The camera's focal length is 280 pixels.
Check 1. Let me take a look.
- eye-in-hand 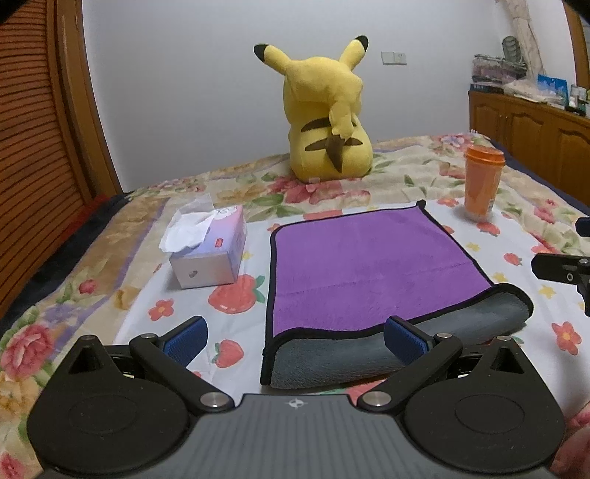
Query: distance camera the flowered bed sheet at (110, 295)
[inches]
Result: Approx. 15.8 inches.
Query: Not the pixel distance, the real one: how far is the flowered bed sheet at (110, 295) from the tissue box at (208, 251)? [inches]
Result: Approx. 9.2 inches.
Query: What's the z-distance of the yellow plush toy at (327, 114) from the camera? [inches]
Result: Approx. 24.8 inches.
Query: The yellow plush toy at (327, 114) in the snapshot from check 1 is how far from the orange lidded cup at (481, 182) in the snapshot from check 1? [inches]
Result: Approx. 16.4 inches.
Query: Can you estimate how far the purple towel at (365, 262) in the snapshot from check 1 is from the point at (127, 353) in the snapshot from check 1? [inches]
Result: Approx. 13.0 inches.
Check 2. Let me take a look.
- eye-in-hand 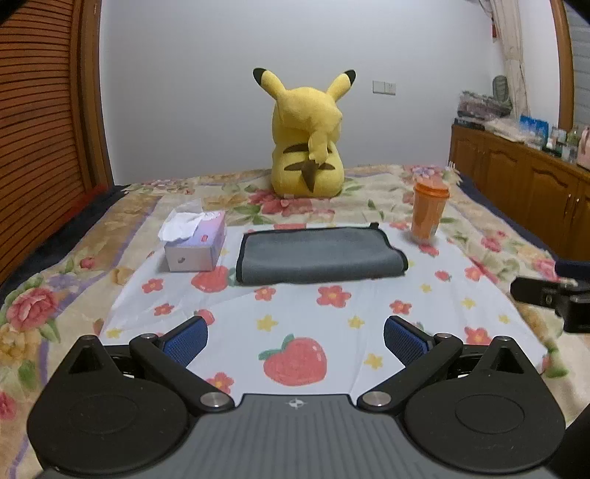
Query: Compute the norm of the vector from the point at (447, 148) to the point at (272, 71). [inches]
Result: Approx. 54.5 inches.
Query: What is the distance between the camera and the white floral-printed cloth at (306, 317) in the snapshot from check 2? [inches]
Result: Approx. 14.9 inches.
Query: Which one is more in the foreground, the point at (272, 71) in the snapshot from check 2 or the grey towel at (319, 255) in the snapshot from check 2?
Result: The grey towel at (319, 255) in the snapshot from check 2.
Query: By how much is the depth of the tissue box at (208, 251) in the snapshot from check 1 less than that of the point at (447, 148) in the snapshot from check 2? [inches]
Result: 55.6 inches.
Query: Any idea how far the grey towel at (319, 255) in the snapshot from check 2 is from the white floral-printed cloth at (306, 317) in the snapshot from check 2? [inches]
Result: Approx. 5.9 inches.
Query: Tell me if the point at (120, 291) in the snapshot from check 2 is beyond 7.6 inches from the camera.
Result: Yes.
